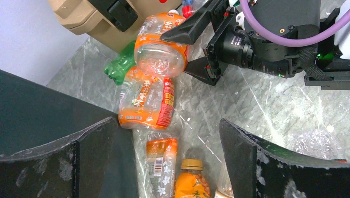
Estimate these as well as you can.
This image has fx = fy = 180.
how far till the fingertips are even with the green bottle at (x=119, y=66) Approx. 247 mm
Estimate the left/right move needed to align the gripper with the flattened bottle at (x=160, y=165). Left: 20 mm
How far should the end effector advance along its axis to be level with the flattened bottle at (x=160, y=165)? Approx. 33 mm
